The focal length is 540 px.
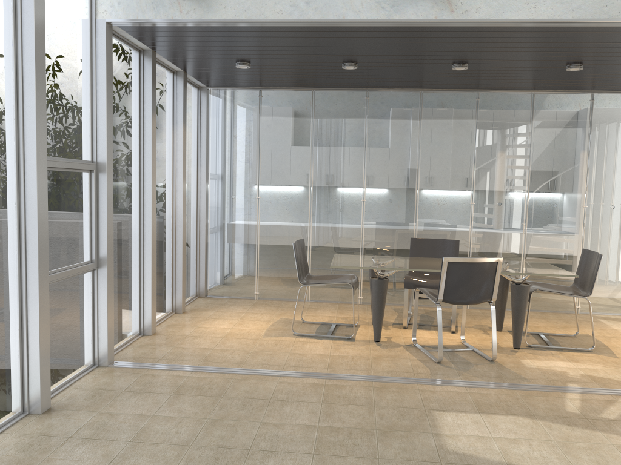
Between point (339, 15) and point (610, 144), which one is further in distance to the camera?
point (610, 144)

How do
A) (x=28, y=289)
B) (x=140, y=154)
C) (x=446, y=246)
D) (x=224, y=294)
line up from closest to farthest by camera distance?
1. (x=28, y=289)
2. (x=140, y=154)
3. (x=446, y=246)
4. (x=224, y=294)

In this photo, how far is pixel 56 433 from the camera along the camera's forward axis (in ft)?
10.3

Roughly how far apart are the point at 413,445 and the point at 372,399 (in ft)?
2.23

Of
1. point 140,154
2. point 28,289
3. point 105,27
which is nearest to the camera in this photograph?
point 28,289

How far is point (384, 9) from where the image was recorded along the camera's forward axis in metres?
3.88

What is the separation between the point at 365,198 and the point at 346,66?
74.6 inches

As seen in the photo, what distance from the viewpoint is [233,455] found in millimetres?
2934

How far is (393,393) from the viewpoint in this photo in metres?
3.88

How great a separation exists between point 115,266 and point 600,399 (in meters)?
3.95

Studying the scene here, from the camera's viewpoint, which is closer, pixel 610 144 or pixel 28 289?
pixel 28 289

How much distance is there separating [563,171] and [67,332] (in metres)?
5.67

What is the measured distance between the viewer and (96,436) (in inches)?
122

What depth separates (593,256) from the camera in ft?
17.1

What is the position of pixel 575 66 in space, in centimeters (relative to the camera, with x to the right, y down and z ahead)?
(249, -157, 507)

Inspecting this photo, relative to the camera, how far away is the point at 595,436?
10.8 feet

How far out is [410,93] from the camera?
661 centimetres

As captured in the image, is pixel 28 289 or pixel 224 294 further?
pixel 224 294

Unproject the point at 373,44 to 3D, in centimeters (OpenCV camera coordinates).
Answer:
(53, -160, 457)

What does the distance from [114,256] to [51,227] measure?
3.26 feet

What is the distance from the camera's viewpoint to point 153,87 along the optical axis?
5.03 m

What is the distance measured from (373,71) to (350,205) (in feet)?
5.77

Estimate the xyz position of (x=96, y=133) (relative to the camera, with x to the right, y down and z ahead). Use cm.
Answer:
(-165, -76, 414)
